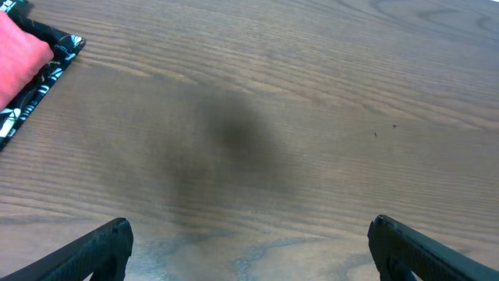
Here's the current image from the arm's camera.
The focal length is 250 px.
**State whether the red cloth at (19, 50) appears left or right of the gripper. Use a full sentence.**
Relative to my fingers, the red cloth at (19, 50) is on my left.

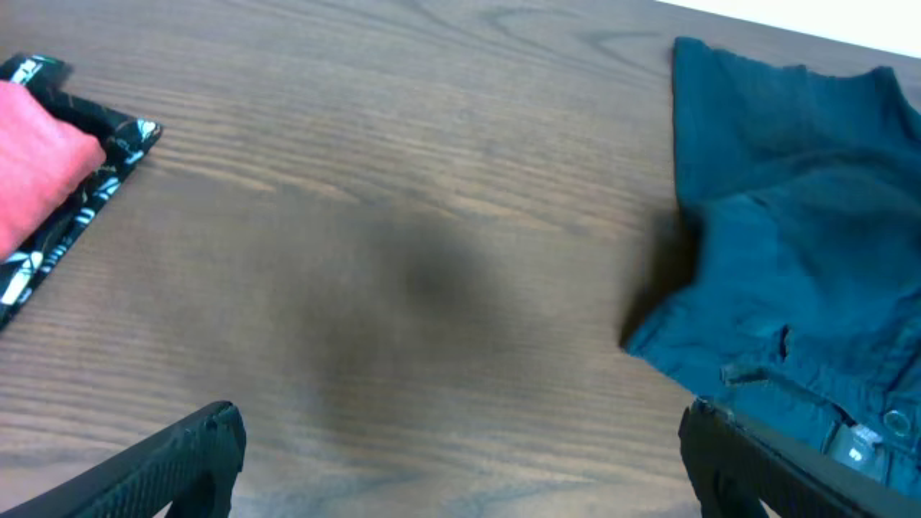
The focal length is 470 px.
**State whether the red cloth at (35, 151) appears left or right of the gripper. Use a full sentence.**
Relative to my fingers, the red cloth at (35, 151) is on my left.

